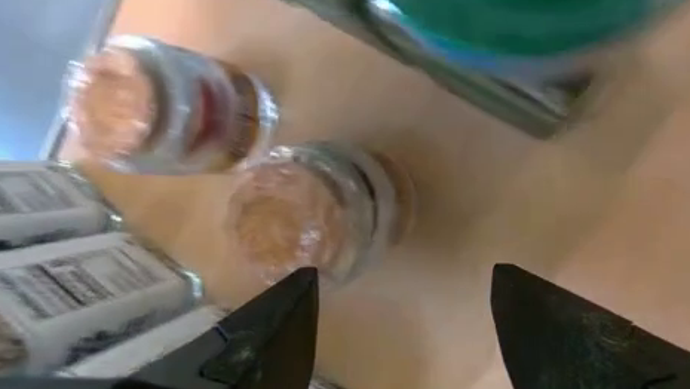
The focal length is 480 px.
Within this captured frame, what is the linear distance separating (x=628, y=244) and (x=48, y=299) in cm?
19.7

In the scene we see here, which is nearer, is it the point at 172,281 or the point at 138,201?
the point at 172,281

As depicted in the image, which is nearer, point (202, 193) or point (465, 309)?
point (465, 309)

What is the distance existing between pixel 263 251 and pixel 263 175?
0.065 ft

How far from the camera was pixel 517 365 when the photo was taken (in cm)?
9.0

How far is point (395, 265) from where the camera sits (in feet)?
0.54

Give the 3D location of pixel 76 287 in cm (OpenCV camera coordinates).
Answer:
(-8.3, 2.9, 14.9)

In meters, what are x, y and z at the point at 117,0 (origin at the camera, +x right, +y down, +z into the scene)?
(-0.098, -0.084, 0.211)

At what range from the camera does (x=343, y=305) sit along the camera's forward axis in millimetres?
173

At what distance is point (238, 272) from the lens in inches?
7.38

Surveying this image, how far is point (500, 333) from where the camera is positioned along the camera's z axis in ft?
0.32

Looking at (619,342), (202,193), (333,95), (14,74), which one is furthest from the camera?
(14,74)

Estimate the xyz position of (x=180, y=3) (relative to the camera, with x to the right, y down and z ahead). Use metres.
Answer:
(-0.064, -0.074, 0.188)

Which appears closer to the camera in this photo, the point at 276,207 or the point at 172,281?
the point at 276,207

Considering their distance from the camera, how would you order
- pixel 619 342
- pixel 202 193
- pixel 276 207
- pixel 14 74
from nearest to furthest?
1. pixel 619 342
2. pixel 276 207
3. pixel 202 193
4. pixel 14 74

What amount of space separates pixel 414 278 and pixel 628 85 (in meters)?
0.11

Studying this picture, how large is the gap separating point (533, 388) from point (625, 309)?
0.12m

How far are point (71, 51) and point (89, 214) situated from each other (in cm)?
133.3

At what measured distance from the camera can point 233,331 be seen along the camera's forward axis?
2.84 inches

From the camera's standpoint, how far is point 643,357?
6.2cm

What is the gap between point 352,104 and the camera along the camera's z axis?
0.549 ft

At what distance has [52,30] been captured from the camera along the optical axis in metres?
1.32

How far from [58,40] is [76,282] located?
1.42 meters
